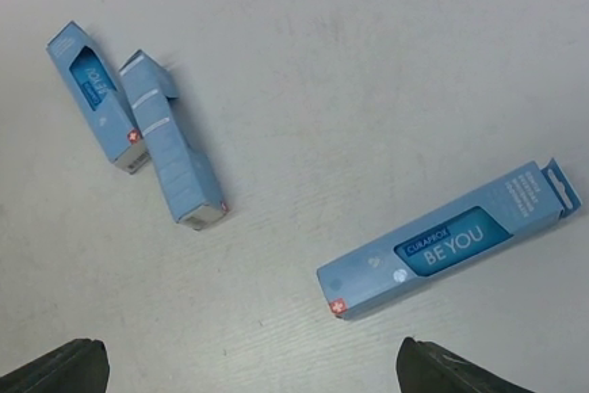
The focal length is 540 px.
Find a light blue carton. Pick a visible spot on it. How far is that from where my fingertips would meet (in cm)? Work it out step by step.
Where the fingertips would meet: pixel (242, 342), depth ~ 14.9 cm
Light blue carton: pixel (184, 174), depth ~ 42.8 cm
Ahead = object depth - fingertip depth = 42.8 - 14.9 = 27.9 cm
Right of the fingertips ~ -5.2 cm
Down from the fingertips ~ -9.9 cm
Straight-line distance = sqrt(ahead**2 + right**2 + down**2) = sqrt(27.9**2 + (-5.2)**2 + (-9.9)**2) = 30.1 cm
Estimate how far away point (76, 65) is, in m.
0.505
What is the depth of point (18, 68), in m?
0.580
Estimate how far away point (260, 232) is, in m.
0.437
